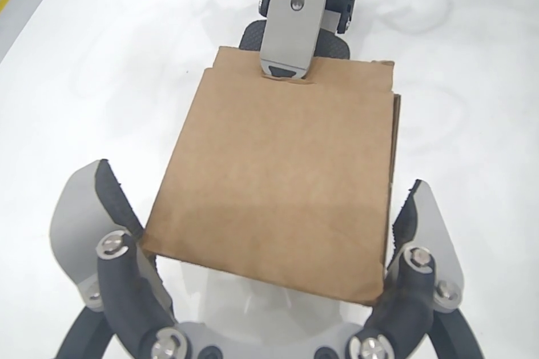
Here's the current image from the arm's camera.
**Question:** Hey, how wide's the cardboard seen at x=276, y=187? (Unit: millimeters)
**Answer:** ~81 mm

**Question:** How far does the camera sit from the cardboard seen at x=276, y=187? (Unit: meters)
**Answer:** ~0.094 m

